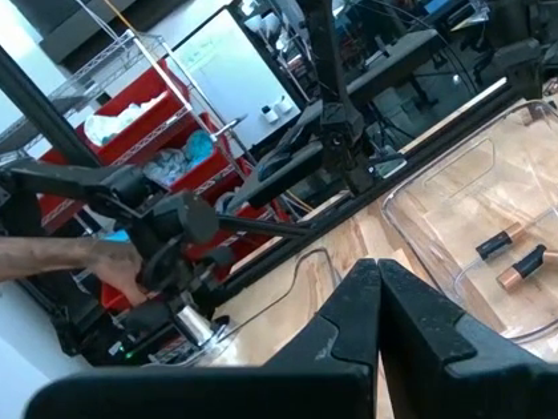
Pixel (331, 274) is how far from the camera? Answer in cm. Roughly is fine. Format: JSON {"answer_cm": 61}
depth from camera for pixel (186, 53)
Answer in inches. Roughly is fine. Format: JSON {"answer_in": 102}
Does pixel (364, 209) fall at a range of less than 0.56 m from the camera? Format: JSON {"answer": false}
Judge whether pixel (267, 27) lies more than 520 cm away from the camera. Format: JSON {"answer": false}
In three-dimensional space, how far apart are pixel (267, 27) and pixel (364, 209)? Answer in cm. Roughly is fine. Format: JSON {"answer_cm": 207}
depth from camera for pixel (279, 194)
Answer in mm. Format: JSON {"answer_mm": 1273}
